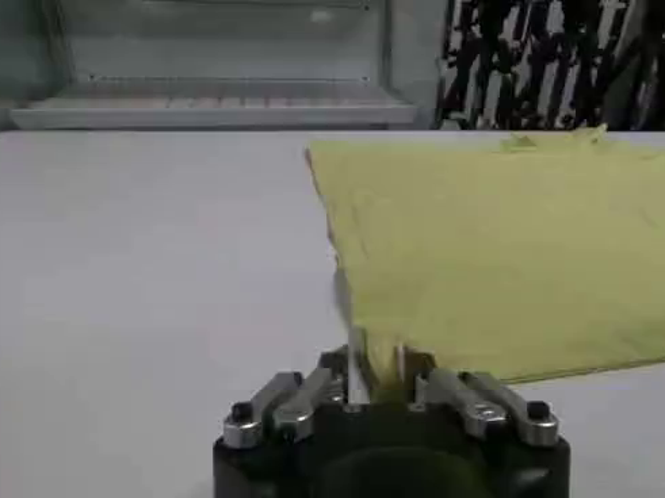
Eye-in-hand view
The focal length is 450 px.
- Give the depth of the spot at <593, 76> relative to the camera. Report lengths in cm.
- 147.2 centimetres
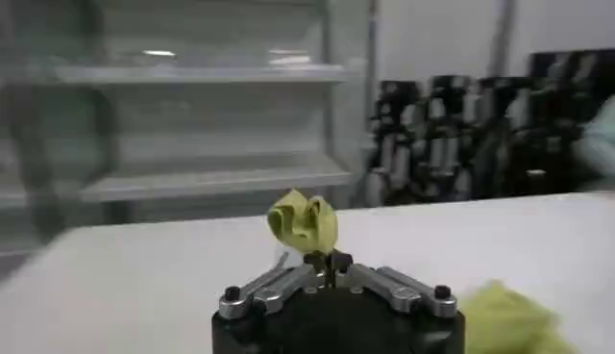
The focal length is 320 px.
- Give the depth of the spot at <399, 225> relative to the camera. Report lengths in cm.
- 61.8 centimetres
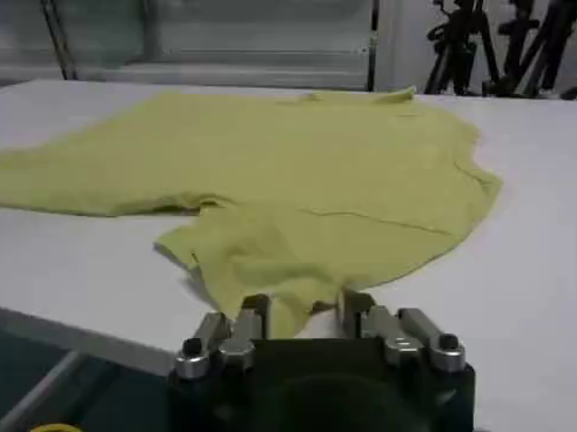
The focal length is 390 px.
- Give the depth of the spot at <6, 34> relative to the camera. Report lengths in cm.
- 168.7 centimetres
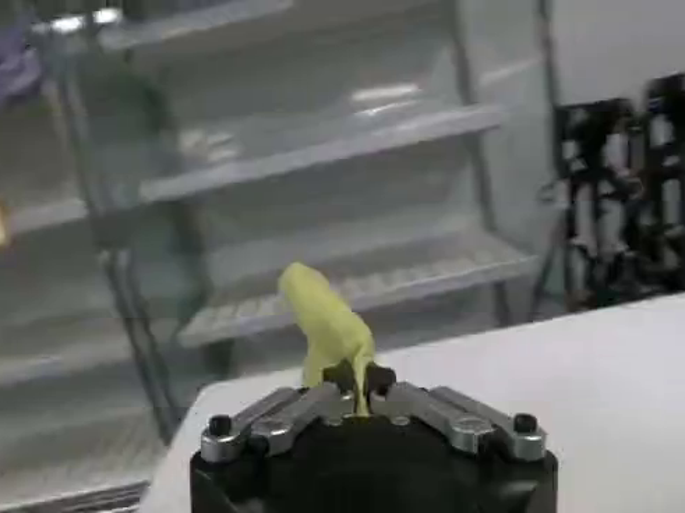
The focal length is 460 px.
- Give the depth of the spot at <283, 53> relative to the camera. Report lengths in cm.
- 138.3 centimetres
